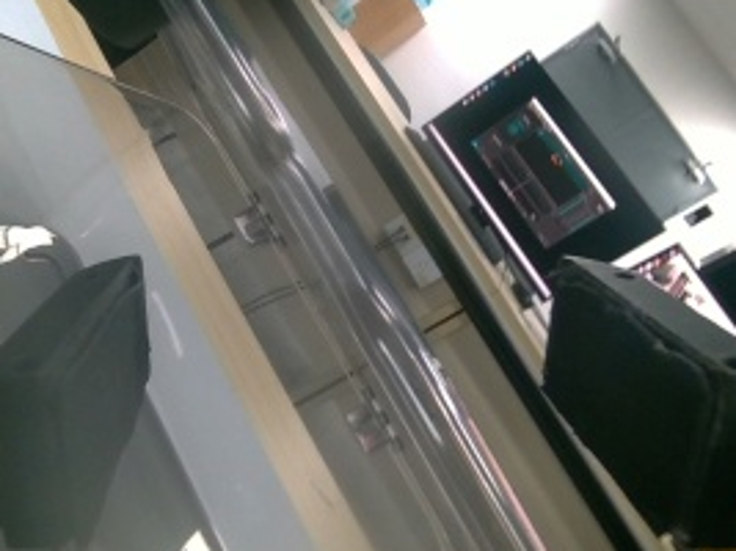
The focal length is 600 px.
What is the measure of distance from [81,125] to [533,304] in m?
1.55

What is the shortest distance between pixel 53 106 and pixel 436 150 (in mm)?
1608

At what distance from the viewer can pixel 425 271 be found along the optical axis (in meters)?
1.42

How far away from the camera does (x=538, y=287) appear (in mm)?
1709

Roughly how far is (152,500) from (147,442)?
1.06 inches

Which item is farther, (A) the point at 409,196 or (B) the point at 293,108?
(B) the point at 293,108

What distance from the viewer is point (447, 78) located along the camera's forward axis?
3900 millimetres

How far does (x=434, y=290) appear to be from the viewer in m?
1.44

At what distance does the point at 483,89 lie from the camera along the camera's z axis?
1.72 metres

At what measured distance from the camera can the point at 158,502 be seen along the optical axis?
0.26 metres

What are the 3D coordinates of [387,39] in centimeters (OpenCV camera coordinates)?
(12.6, -159.2, 402.6)

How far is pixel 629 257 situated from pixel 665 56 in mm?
2592

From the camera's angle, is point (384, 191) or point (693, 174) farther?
point (693, 174)

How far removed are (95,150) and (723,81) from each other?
4139 millimetres

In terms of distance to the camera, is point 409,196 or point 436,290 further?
point 436,290

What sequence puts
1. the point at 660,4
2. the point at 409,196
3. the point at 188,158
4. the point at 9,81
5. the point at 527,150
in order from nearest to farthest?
the point at 9,81, the point at 188,158, the point at 409,196, the point at 527,150, the point at 660,4

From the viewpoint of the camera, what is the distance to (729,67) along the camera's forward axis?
3.64 meters

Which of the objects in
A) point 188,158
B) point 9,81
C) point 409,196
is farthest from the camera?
point 409,196

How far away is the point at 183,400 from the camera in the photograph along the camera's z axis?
1.006 ft

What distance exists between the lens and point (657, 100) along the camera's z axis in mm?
3700

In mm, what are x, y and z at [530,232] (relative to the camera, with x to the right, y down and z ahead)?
(442, -119, 1708)

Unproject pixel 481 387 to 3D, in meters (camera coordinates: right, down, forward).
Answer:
(0.257, 0.258, 1.440)

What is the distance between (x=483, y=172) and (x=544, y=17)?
2496 millimetres
